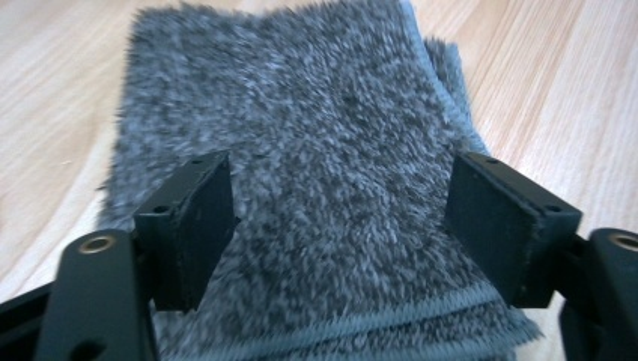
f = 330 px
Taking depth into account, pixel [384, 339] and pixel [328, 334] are 0.02 m apart.
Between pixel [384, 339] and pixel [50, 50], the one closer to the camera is pixel [384, 339].
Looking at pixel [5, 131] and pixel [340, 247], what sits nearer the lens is pixel [340, 247].
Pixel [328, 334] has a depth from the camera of 0.11 m.
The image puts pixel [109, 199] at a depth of 0.13 m.
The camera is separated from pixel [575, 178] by 0.13 m.
